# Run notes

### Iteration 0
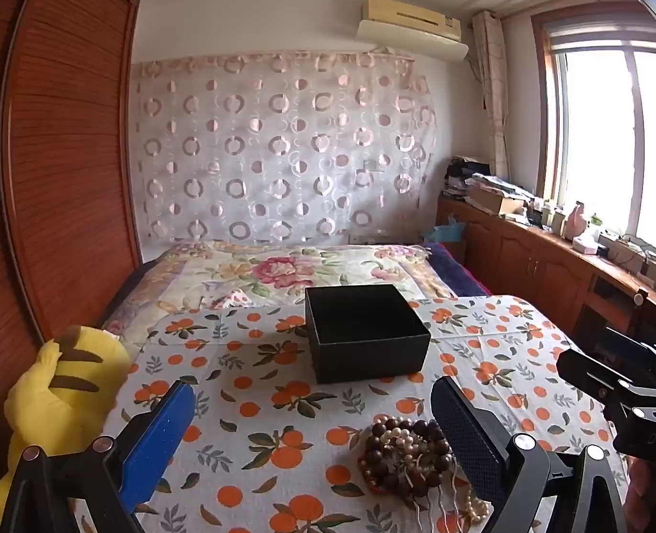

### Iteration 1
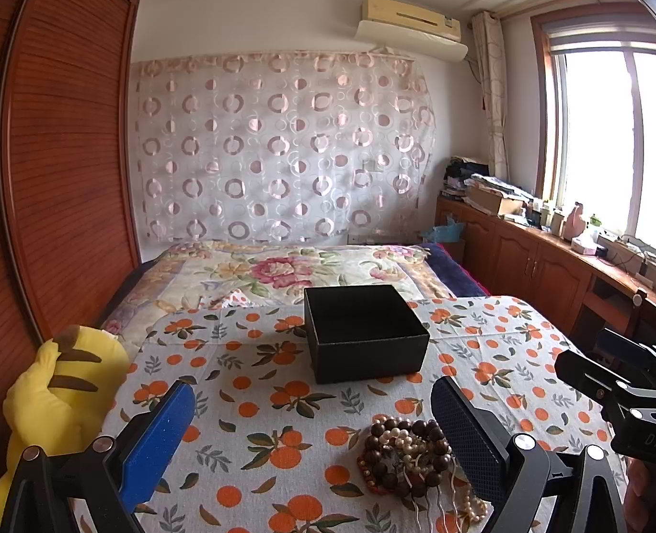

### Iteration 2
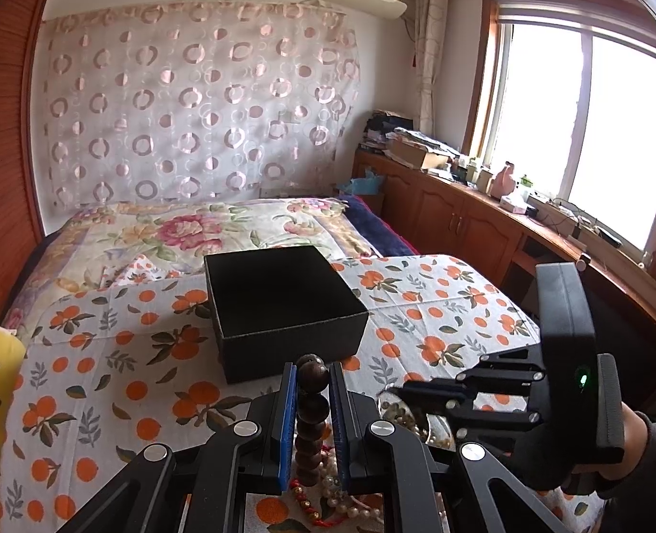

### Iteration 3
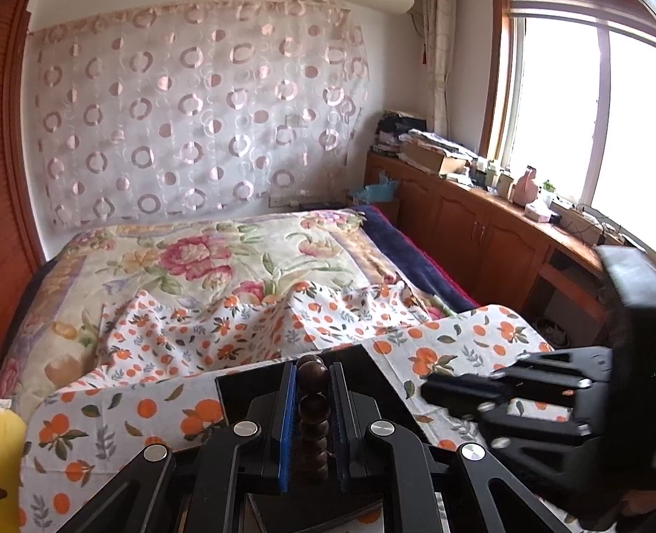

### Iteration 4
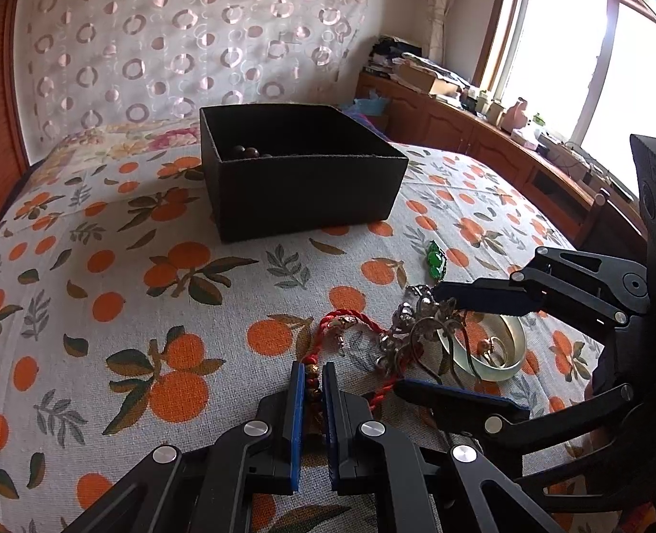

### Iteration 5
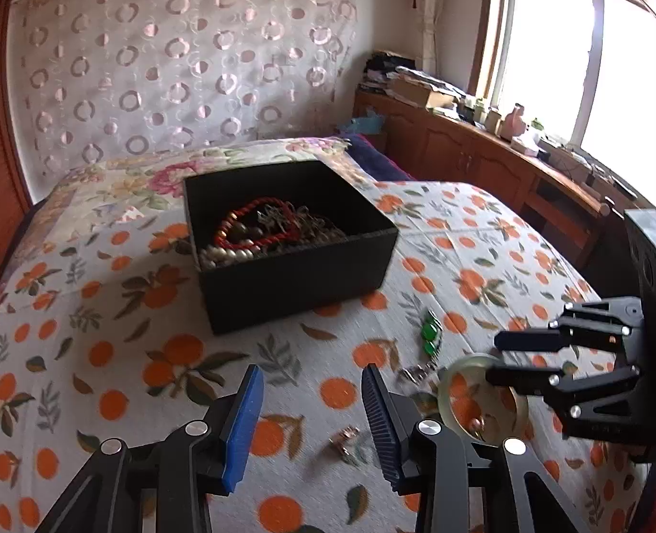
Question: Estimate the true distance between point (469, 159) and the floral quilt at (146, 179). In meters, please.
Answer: 1.49 m

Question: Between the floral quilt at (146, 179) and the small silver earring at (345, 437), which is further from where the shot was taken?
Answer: the floral quilt

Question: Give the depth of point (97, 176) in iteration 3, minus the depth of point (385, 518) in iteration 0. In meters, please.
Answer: 1.24 m

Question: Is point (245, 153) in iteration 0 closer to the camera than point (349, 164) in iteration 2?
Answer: yes

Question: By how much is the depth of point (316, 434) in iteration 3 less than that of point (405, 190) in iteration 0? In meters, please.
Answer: 2.12 m

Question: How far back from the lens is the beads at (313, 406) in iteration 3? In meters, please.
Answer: 0.11 m

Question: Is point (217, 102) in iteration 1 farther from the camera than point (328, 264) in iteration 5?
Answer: yes

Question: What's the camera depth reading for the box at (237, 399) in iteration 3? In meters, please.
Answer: 0.21 m

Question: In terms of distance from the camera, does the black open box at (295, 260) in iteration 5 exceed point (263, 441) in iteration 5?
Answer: yes

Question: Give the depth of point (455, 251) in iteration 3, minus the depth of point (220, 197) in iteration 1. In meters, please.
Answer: -0.48 m

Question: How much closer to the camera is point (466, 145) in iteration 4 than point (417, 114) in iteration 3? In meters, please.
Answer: 0.68 m

